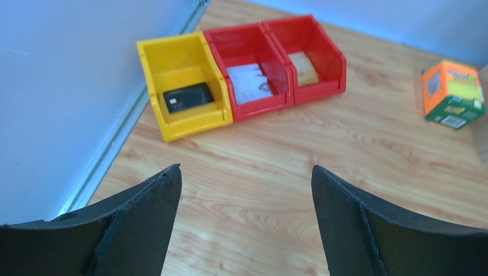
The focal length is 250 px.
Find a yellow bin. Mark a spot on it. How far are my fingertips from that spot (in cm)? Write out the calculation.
Where the fingertips would meet: at (246, 169), depth ≈ 14.9 cm
Yellow bin: at (176, 57), depth ≈ 48.0 cm
Forward = object depth − fingertip depth = 48.0 − 14.9 = 33.1 cm
Right of the fingertips ≈ -13.7 cm
Down from the fingertips ≈ -17.8 cm
Total distance = √(forward² + right² + down²) = √(33.1² + (-13.7)² + (-17.8)²) = 40.0 cm
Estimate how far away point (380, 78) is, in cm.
57.1
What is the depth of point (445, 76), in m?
0.501
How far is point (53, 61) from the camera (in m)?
0.308
